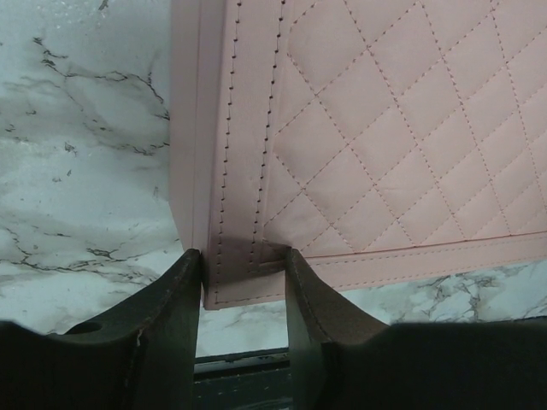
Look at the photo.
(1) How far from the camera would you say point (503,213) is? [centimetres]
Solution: 18.8
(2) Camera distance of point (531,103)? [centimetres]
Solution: 16.0
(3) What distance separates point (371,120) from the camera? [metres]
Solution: 0.134
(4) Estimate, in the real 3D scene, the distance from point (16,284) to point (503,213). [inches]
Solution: 10.9
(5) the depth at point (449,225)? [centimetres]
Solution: 17.7
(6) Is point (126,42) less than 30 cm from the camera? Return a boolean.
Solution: true
